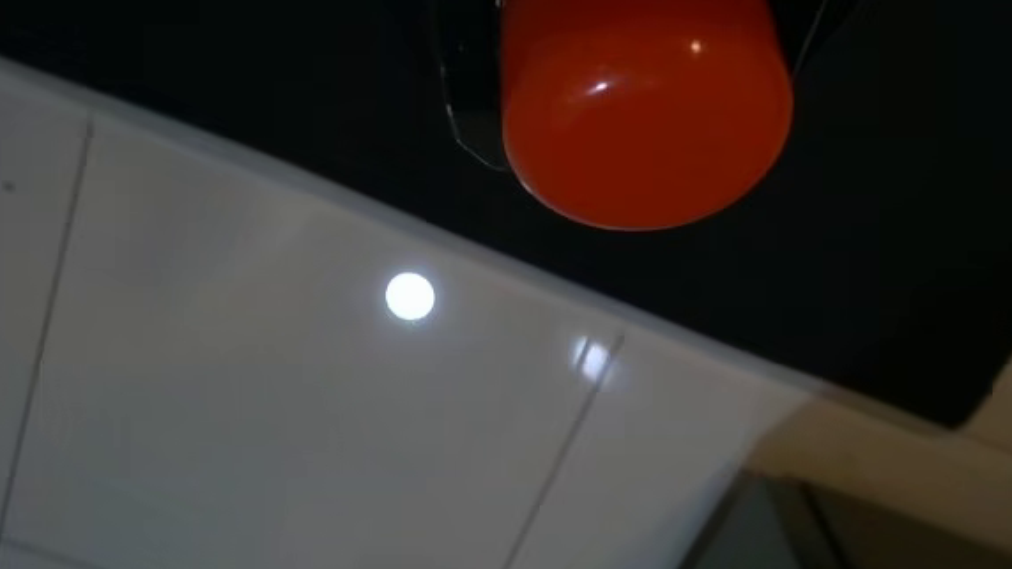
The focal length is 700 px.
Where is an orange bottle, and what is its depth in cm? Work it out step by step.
Pixel: (637, 48)
Edge pixels: (501, 43), (777, 43)
Span in the image = 777 - 501 = 276 px
True span ~ 2.6 cm
Depth = focal length * true span / span in the image = 700 * 2.6 / 276 = 6.6 cm
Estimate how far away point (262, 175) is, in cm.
59.2
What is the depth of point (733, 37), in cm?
6.2
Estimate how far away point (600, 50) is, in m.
0.062
